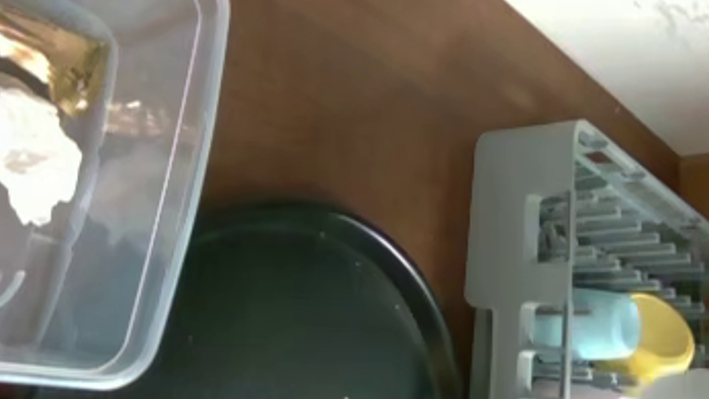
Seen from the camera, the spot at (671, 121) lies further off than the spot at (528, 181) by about 0.352 meters.
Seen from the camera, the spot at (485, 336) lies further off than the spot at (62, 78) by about 0.235 meters.
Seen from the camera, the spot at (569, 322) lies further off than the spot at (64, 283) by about 0.183 meters.
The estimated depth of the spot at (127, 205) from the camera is 0.314 meters.
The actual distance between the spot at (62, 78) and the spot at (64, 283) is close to 0.098 meters.
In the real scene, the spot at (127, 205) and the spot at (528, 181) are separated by 0.374 meters, point to point.
